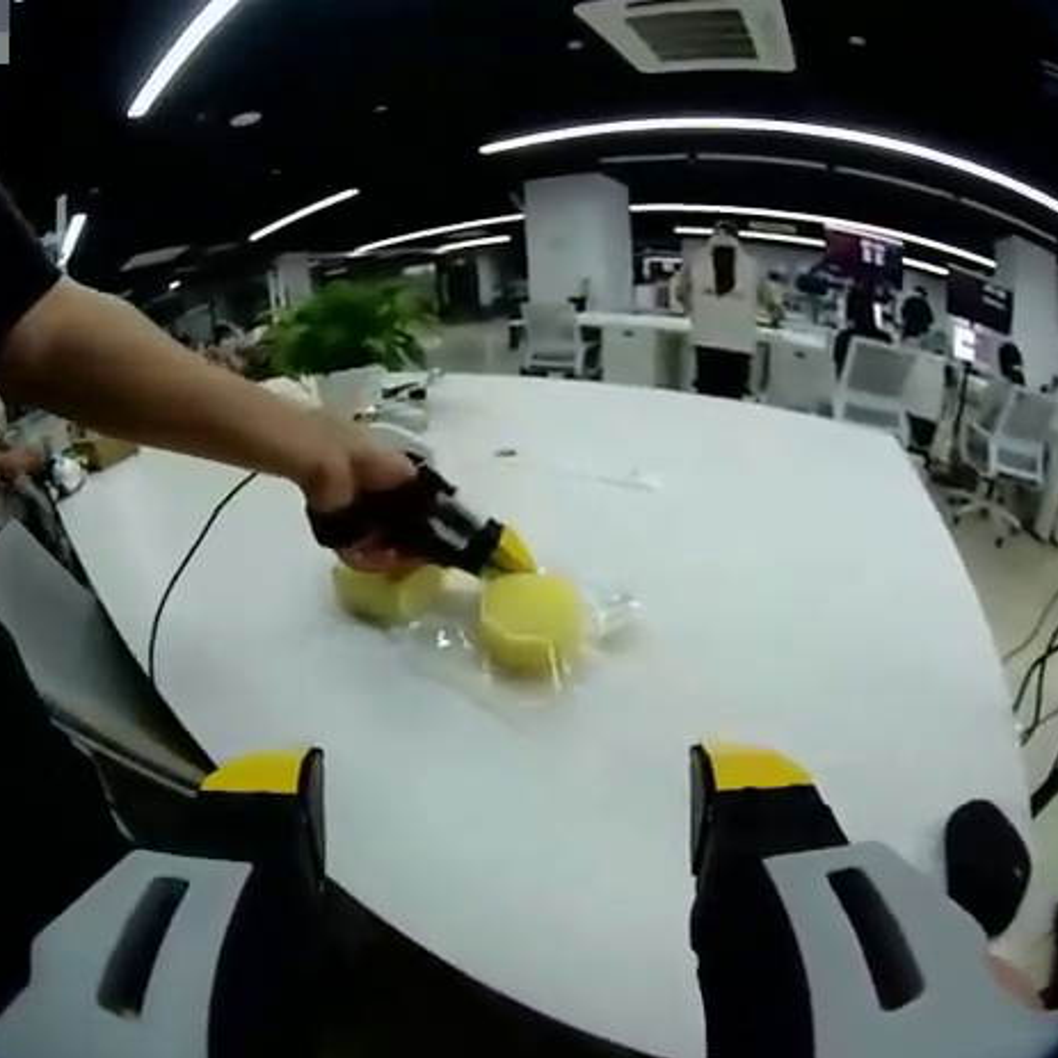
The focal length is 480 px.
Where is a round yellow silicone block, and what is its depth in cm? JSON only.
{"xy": [529, 611], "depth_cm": 35.3}
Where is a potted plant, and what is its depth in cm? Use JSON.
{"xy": [355, 332], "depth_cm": 87.7}
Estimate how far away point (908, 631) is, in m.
0.32
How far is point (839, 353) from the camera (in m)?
2.08
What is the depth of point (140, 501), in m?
0.75
